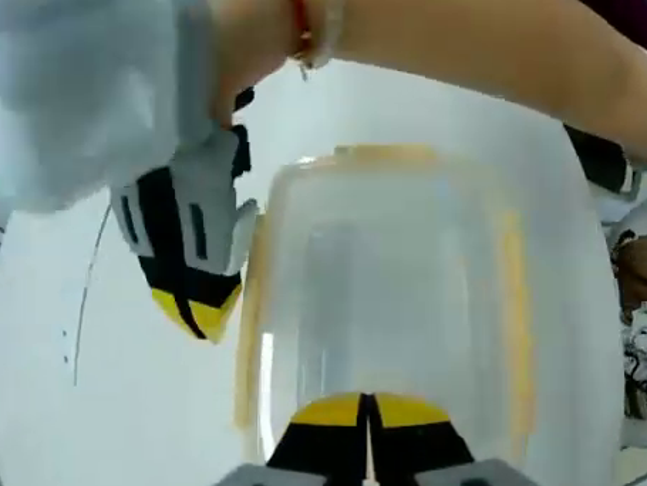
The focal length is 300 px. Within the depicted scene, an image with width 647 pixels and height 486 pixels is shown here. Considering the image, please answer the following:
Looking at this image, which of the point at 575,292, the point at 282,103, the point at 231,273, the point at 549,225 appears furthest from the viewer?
the point at 282,103

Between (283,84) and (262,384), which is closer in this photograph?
(262,384)

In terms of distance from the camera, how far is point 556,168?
8.89 inches

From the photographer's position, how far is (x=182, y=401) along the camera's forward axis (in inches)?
8.32

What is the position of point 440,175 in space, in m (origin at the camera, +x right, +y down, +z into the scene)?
(0.101, -0.061, 0.246)

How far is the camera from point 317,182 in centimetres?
26.7

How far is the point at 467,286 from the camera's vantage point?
203 mm

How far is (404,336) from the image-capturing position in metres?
0.199

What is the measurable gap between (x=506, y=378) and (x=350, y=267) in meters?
0.146

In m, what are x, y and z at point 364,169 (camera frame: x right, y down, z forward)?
(0.036, -0.066, 0.263)

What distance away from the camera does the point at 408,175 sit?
9.91 inches

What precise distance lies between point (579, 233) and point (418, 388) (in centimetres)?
19.8

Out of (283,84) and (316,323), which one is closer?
(316,323)

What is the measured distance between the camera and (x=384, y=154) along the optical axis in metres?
0.266

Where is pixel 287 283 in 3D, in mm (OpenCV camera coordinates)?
(-28, 32, 234)

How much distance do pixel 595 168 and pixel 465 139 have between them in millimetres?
636

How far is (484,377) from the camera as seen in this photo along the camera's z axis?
0.571 feet

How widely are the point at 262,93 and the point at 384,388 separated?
355 mm

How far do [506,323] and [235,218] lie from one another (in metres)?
0.195

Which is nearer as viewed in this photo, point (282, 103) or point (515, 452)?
point (515, 452)

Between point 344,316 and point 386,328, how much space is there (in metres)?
0.031

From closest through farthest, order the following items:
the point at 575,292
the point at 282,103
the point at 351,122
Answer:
the point at 575,292, the point at 351,122, the point at 282,103

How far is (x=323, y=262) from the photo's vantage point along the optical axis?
23.5 centimetres
